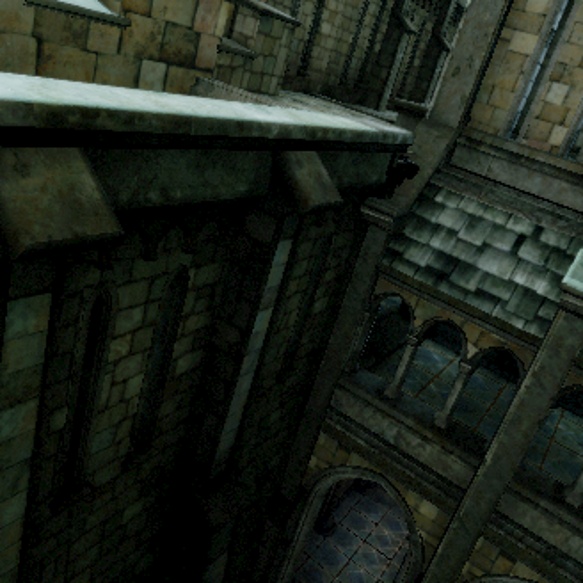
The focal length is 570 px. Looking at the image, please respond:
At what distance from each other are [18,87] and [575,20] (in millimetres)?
8207

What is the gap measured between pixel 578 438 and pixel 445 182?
277 inches

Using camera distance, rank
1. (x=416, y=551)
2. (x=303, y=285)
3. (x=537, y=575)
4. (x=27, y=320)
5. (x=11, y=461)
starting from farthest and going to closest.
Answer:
1. (x=416, y=551)
2. (x=537, y=575)
3. (x=303, y=285)
4. (x=11, y=461)
5. (x=27, y=320)

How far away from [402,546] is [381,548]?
2.29ft

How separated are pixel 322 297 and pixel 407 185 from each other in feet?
7.52

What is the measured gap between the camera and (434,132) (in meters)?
9.52

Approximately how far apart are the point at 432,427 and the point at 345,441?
5.53 feet

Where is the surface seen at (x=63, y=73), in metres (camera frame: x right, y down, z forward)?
(-3.13, -3.00, 7.70)

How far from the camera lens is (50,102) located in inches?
139

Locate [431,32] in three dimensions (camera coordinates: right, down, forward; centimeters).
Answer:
(481, -893, 1931)

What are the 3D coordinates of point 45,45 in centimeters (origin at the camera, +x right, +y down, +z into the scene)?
(-321, -323, 732)

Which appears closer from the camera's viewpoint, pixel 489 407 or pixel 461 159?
pixel 461 159

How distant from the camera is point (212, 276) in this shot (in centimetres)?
649

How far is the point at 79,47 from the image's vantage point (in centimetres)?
771

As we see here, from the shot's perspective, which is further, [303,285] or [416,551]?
[416,551]

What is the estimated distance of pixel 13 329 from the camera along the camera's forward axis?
393 centimetres

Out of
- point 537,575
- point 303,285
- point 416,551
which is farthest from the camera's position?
point 416,551

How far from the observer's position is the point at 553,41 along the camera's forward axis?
37.7 feet

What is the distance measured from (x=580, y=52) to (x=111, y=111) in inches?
301

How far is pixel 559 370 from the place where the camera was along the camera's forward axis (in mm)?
8185

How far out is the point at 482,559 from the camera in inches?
384

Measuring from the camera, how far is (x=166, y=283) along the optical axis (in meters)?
5.84

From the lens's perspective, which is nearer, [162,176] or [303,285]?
[162,176]
